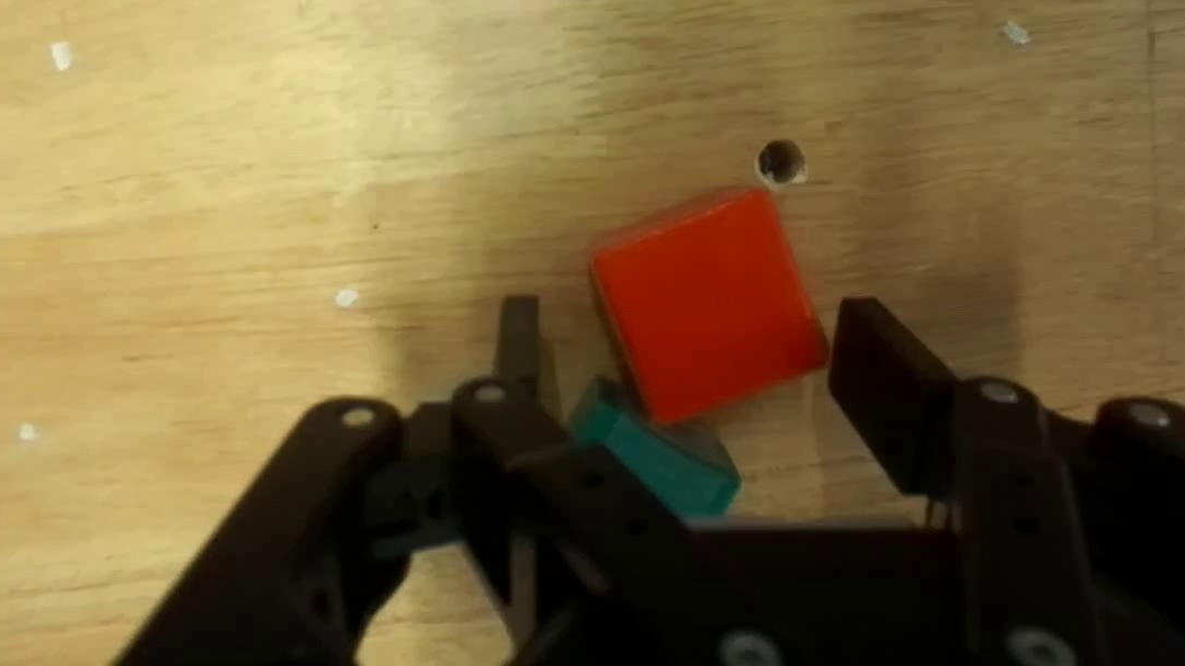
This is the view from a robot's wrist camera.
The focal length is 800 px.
From this vantage point, how far off is the flat-faced red block at (710,313)? Use inches. Reply in plain English.
6 in or so.
3.1 in: is the flat-faced red block at (710,313) wider than that?
no
